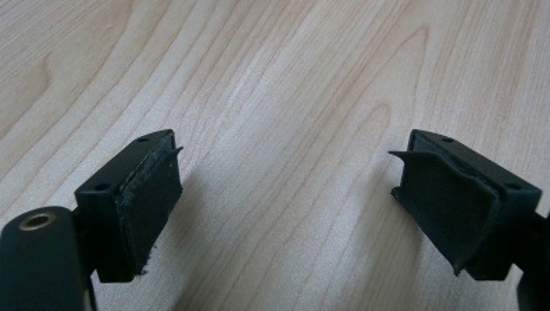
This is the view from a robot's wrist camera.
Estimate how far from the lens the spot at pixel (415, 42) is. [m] 0.133
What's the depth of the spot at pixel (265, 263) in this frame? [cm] 9.5
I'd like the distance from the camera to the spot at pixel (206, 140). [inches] 4.4
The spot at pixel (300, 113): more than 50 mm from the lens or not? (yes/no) Yes
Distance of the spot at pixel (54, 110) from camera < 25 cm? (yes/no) Yes
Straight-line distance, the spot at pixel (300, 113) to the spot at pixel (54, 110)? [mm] 96
